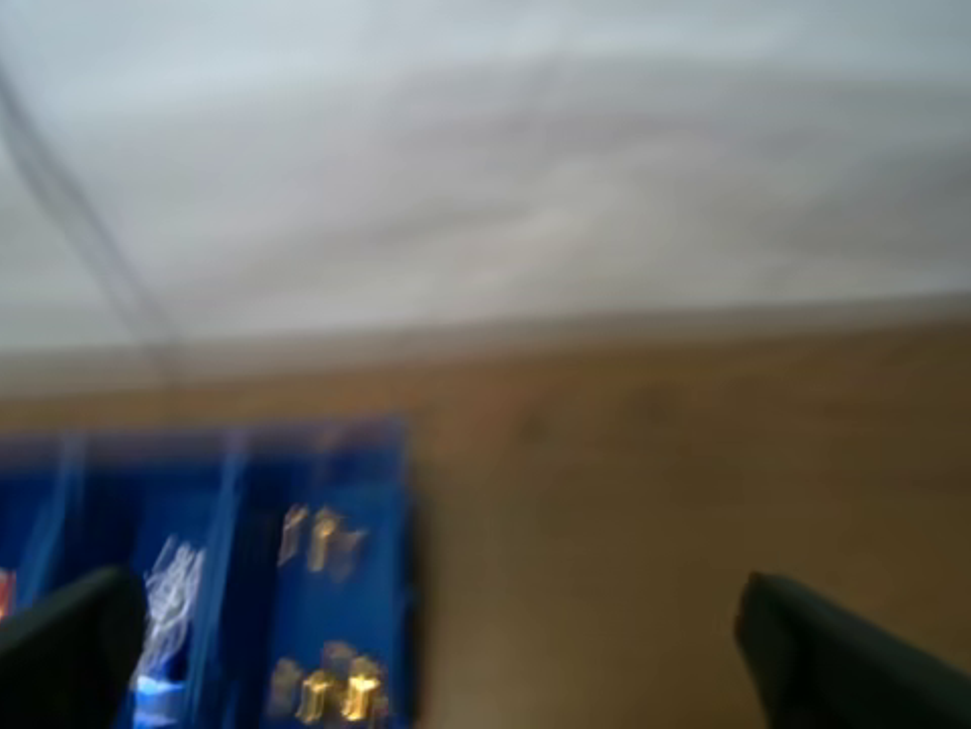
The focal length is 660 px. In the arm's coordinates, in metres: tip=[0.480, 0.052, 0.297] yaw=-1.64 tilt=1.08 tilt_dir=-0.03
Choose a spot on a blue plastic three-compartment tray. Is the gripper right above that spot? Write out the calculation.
Blue plastic three-compartment tray: pixel (51, 507)
Where the gripper would land: below the picture
Error right in the picture ≈ -0.241 m
Error up in the picture ≈ 0.103 m
Picture right, in the arm's axes = (cos(yaw), sin(yaw)) = (cos(-1.64), sin(-1.64)) = (-0.069, -0.998)
Picture up, in the arm's axes = (-sin(yaw), cos(yaw)) = (0.998, -0.069)
Move = error right * picture right + error up * picture up = -0.241 * (-0.069, -0.998) + 0.103 * (0.998, -0.069) = (0.119, 0.233) m
Goal = tip + move = (0.480, 0.052) + (0.119, 0.233) = (0.599, 0.285) m
Length of the move = sqrt(0.119^2 + 0.233^2) = 0.262 m
Lined up (within 0.02 m)? 0.262 >= 0.02, so no
